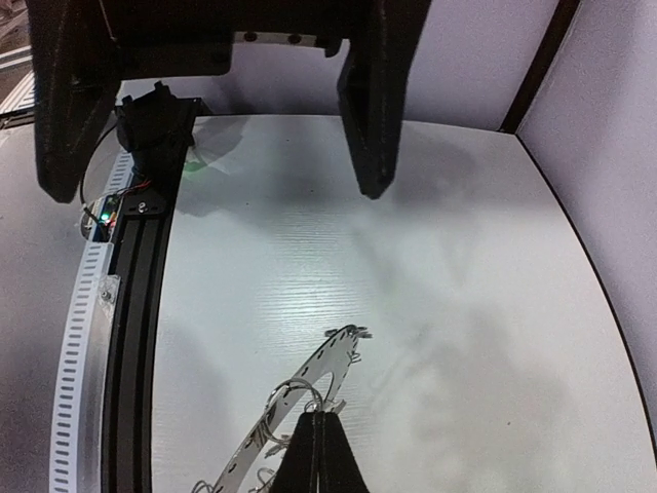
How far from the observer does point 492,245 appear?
50.4 cm

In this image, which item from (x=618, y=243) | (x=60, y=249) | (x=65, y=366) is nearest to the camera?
(x=65, y=366)

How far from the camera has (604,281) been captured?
506mm

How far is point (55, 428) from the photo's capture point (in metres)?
0.282

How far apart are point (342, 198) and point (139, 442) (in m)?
0.421

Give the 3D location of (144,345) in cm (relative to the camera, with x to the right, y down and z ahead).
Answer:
(-20.3, 11.4, 36.3)

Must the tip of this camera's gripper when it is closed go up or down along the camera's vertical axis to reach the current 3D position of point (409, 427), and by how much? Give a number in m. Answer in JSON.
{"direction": "down", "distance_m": 0.145}

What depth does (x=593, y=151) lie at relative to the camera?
1.692 feet

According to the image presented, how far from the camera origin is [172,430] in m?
0.312

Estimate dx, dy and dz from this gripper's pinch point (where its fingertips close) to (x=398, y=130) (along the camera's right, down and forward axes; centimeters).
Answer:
(2.2, -8.5, 0.2)

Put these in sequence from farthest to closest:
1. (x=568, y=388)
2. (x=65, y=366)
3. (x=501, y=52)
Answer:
(x=501, y=52) → (x=568, y=388) → (x=65, y=366)

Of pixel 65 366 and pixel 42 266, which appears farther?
pixel 42 266

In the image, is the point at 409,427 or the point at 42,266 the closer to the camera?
the point at 409,427

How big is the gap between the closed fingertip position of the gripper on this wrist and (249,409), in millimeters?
282

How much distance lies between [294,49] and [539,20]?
0.525 metres

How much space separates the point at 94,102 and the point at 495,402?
1.514 feet

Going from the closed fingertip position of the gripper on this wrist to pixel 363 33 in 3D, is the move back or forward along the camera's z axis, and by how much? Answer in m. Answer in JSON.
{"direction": "forward", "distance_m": 0.023}

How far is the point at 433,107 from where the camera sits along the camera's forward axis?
700mm

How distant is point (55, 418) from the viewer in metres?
0.289

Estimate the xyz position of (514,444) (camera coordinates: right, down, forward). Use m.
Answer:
(0.235, 0.236, 0.332)

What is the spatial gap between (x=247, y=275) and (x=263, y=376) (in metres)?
0.128

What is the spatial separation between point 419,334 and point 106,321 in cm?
38.3

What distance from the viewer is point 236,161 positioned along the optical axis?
545mm

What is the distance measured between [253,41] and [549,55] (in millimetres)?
763

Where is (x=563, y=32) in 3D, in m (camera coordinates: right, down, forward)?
(0.519, -0.456, 0.526)

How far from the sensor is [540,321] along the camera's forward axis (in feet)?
1.424
